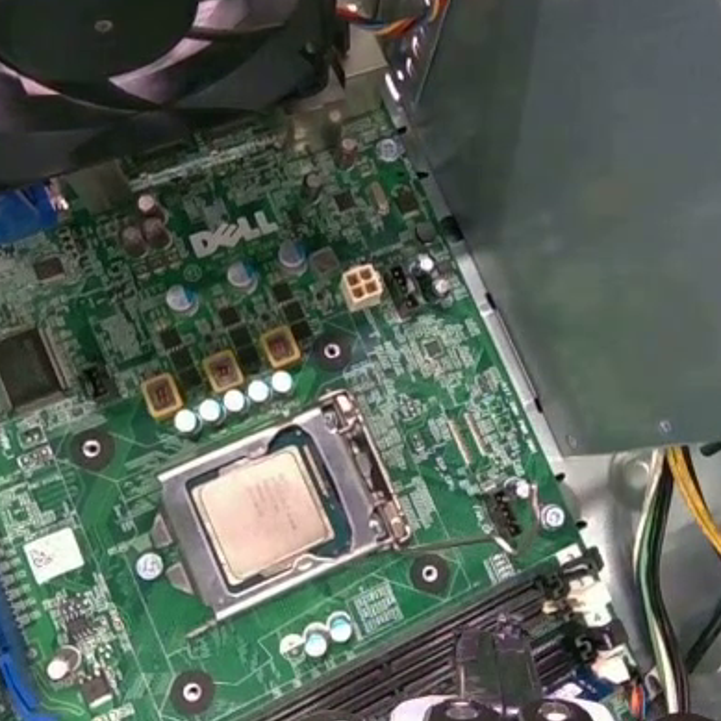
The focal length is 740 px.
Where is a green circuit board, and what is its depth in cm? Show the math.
Pixel: (39, 338)
Edges: (39, 237), (255, 715)
Apparent size = sqrt((255 - 39)^2 + (715 - 237)^2) = 525 px
Actual size: about 15.4 cm
Distance = focal length * actual size / apparent size = 740 * 15.4 / 525 = 21.7 cm
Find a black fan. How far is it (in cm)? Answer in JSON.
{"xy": [36, 47], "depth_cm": 13.3}
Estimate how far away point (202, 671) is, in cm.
20.8
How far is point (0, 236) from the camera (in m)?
0.210
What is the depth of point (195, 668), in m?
0.208
